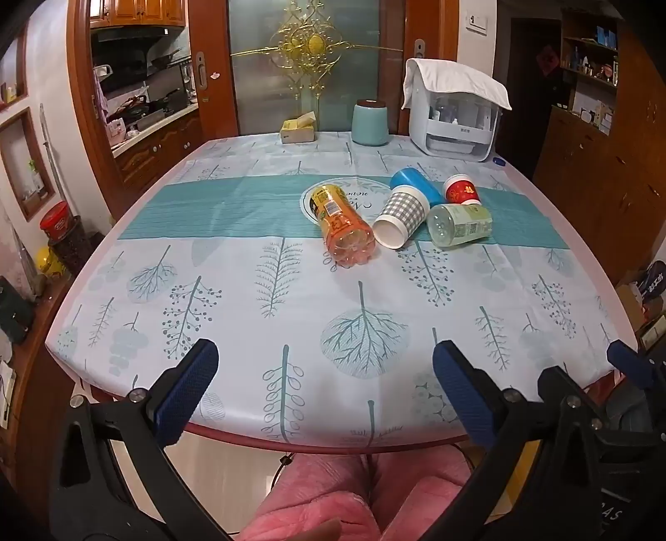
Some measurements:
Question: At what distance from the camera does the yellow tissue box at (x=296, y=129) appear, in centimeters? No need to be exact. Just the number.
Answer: 76

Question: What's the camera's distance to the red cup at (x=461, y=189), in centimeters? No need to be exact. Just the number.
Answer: 44

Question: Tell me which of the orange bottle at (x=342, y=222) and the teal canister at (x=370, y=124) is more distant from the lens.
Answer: teal canister

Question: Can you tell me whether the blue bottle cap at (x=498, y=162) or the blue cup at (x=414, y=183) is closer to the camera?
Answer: blue cup

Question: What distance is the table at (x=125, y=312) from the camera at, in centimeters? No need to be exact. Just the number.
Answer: 31

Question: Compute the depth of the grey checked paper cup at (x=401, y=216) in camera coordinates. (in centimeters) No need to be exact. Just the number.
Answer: 38

